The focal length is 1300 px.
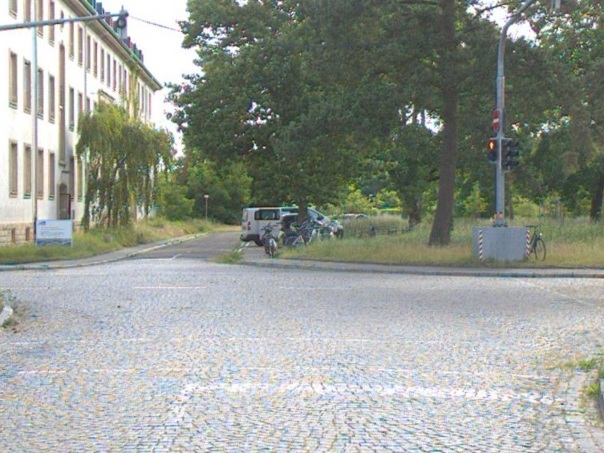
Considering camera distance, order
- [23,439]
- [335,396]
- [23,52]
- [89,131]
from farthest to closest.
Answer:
1. [89,131]
2. [23,52]
3. [335,396]
4. [23,439]

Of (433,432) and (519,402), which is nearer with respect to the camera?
(433,432)

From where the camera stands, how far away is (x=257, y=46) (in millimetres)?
55973

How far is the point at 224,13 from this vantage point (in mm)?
55685

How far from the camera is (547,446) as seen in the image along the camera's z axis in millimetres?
8914

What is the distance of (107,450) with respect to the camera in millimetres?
8477

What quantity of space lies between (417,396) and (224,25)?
154 feet

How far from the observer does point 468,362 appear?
13564mm

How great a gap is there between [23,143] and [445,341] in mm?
41588

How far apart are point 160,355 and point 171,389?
2.71 metres

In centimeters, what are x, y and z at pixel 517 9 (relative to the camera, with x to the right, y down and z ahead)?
(616, -591, 3686)

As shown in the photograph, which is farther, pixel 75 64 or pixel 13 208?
pixel 75 64

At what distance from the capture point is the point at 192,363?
1343 cm

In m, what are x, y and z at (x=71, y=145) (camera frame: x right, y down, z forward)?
(-11.94, -4.03, 67.48)

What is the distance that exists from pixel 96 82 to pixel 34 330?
60.4 metres

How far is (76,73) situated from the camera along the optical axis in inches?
2736

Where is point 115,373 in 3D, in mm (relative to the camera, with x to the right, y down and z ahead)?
(-1800, 1353, 12579)

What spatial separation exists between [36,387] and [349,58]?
3172 cm

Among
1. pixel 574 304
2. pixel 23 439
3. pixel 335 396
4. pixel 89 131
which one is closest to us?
pixel 23 439

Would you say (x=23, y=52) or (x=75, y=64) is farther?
(x=75, y=64)

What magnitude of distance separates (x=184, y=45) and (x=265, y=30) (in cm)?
415

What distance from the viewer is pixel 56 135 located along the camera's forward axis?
6275 cm

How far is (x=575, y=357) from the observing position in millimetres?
14560
